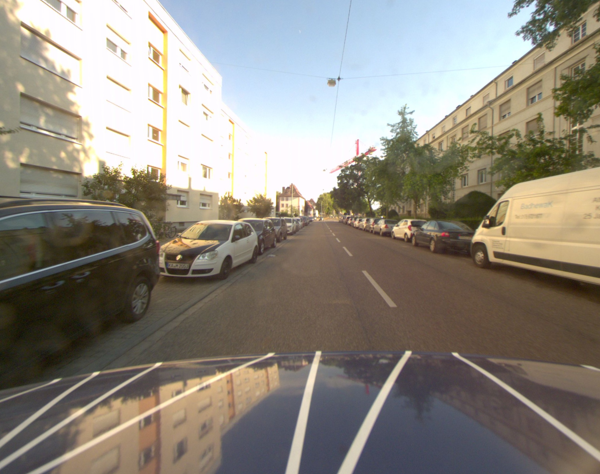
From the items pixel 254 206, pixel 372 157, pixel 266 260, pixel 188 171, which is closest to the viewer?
pixel 266 260

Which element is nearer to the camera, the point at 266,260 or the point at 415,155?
the point at 266,260

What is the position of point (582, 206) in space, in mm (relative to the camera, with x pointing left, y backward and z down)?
(-5253, -4520, -554)

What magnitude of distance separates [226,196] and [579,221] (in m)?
33.3

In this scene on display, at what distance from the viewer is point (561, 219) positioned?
492cm

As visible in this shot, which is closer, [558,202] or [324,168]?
[558,202]

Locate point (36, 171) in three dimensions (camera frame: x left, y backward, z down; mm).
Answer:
(10970, -11886, -2791)

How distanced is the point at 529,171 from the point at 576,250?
10.5 meters

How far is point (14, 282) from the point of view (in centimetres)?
270

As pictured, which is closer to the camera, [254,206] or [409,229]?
[409,229]

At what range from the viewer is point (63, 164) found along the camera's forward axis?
501 inches

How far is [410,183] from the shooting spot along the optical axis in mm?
23340

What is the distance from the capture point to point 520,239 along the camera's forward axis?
5916mm

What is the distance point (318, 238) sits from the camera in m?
20.0

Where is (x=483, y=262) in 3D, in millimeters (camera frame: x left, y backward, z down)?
(-5347, -7367, 743)

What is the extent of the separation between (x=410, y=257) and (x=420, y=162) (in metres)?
17.3

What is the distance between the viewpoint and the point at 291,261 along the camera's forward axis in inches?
409

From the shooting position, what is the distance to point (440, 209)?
93.2 ft

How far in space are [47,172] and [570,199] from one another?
18.0 meters

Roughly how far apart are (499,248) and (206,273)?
24.2 feet

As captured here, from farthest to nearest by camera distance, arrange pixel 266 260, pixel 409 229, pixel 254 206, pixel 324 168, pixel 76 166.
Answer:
pixel 324 168
pixel 254 206
pixel 409 229
pixel 76 166
pixel 266 260

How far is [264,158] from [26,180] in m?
44.2

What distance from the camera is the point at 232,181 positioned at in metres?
38.9
